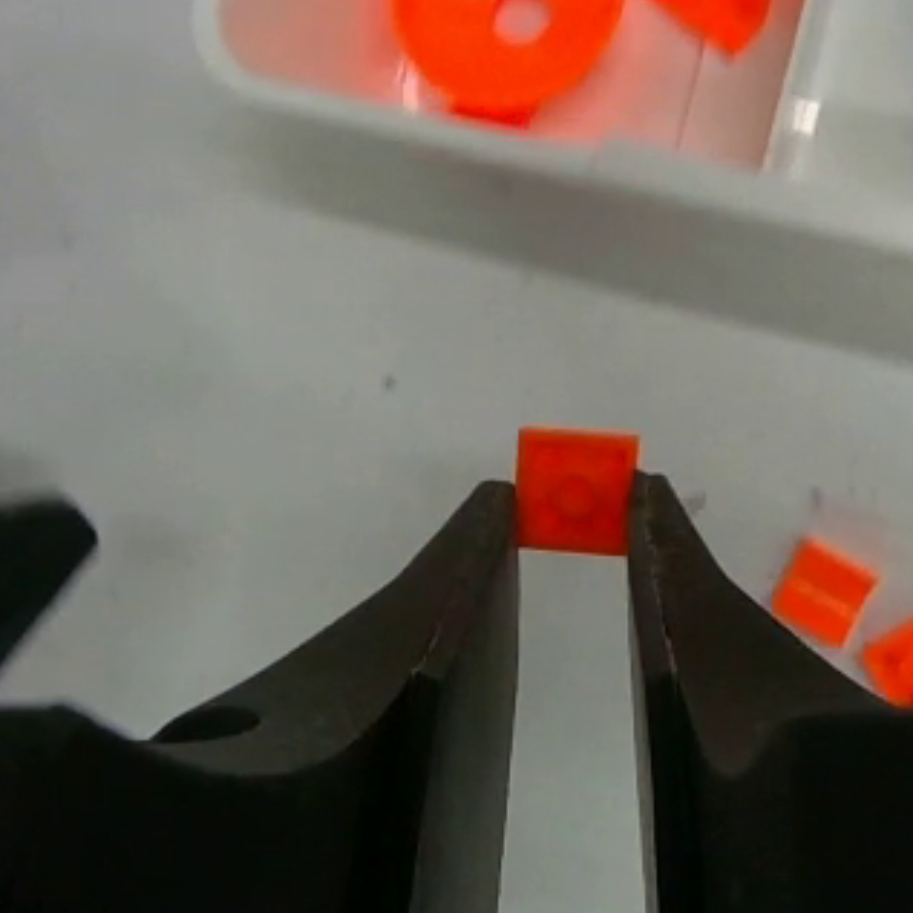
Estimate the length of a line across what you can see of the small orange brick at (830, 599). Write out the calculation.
Actual span ≈ 1.6 cm
Edge pixels: (785, 575), (859, 614)
Apparent span = √((859 − 785)² + (614 − 575)²) = 84 px
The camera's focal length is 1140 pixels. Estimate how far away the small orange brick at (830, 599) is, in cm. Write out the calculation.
Depth = focal length × actual span ÷ apparent span = 1140 × 1.6 ÷ 84 = 21.7 cm
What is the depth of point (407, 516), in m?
0.24
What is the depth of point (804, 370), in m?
0.23
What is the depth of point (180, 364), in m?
0.26
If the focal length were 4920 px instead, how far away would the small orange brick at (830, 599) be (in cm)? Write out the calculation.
Depth = focal length × actual span ÷ apparent span = 4920 × 1.6 ÷ 84 = 93.7 cm
